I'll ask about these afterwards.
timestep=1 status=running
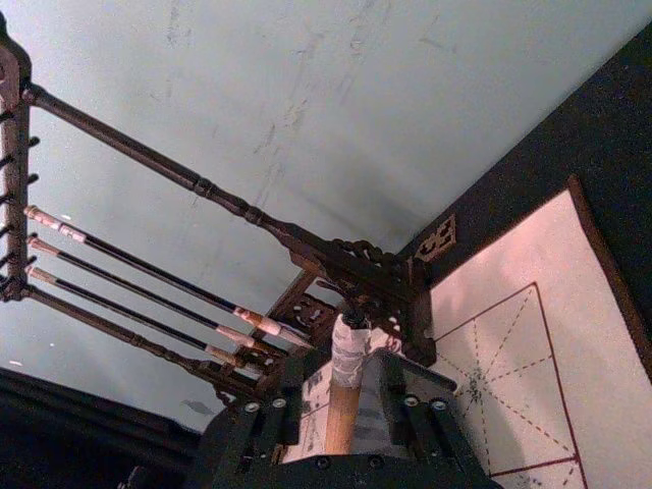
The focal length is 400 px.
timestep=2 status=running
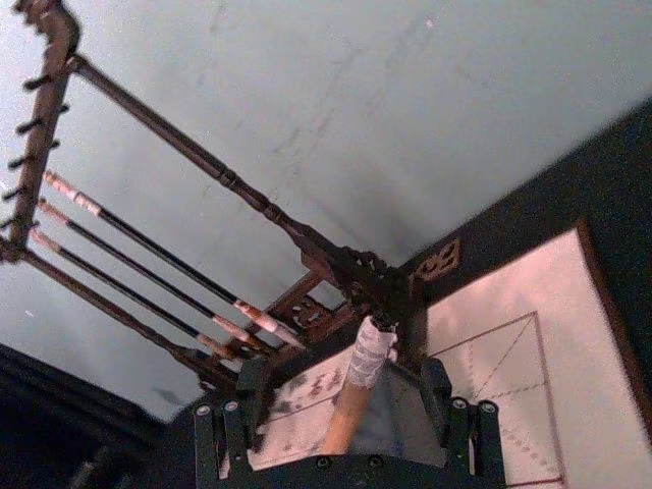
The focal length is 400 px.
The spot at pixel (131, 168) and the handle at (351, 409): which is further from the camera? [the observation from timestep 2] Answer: spot at pixel (131, 168)
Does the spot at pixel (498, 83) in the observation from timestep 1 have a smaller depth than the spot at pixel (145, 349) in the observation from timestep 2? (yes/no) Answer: yes
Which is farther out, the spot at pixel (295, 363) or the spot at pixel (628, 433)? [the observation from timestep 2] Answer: spot at pixel (295, 363)
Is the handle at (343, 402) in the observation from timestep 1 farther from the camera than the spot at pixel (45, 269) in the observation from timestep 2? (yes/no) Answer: no
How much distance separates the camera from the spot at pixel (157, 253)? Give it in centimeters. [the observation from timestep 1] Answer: 52.6
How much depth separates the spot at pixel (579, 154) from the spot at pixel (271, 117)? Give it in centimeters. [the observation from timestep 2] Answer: 6.1
